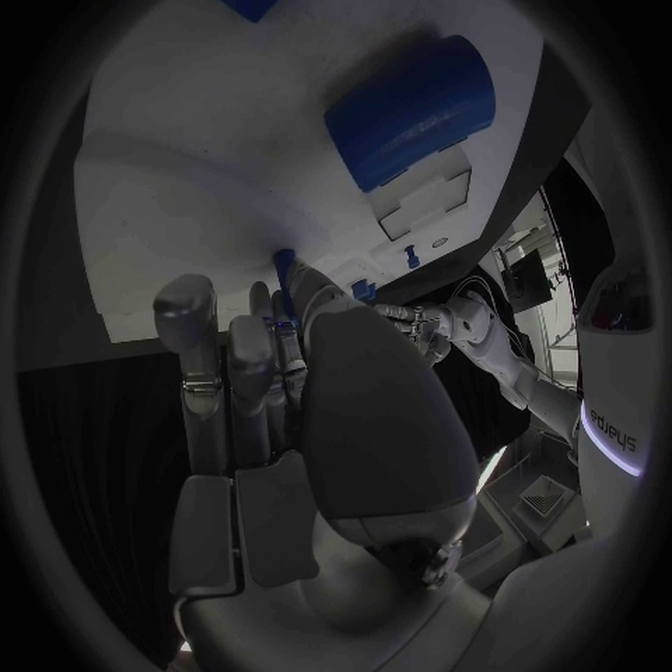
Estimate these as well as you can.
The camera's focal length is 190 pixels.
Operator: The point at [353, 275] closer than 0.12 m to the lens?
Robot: no
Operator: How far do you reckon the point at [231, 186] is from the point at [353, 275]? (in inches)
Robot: 7.0 in
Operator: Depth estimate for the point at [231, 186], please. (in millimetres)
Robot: 65 mm
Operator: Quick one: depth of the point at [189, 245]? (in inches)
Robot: 3.1 in
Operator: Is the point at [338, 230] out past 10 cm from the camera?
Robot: yes
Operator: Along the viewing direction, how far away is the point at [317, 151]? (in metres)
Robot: 0.068 m
